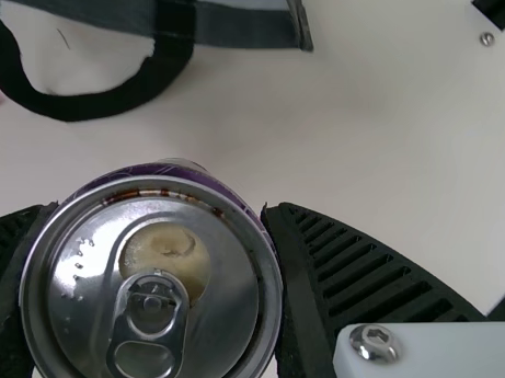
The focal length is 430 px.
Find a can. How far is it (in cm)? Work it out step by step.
Location: (152, 284)
Endpoints: (24, 330), (277, 267)
Size in pixels = √((277 - 24)² + (330 - 267)²) = 261 px
Actual size ≈ 5.4 cm
Depth = focal length · actual size / size in pixels = 430 · 5.4 / 261 = 8.9 cm
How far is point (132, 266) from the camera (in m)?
0.092
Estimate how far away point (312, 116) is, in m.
0.367
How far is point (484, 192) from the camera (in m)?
0.359
